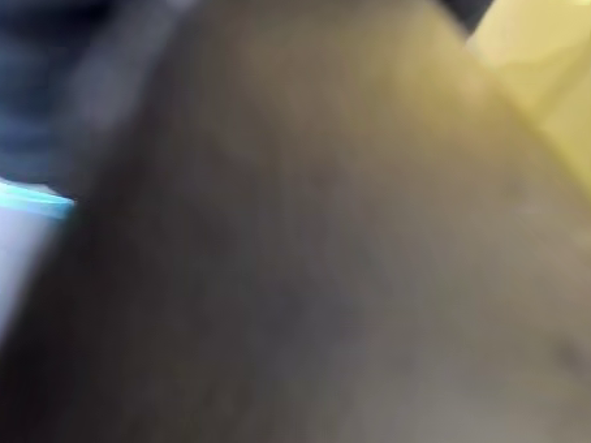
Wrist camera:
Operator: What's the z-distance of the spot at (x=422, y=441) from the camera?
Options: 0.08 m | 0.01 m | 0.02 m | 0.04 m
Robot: 0.08 m
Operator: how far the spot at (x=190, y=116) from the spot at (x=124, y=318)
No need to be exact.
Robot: 0.03 m
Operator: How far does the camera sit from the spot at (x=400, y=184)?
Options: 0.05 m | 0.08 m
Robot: 0.08 m
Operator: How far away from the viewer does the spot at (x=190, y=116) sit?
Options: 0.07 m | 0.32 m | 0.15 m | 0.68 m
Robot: 0.07 m
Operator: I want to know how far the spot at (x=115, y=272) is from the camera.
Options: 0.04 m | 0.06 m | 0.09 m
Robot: 0.06 m
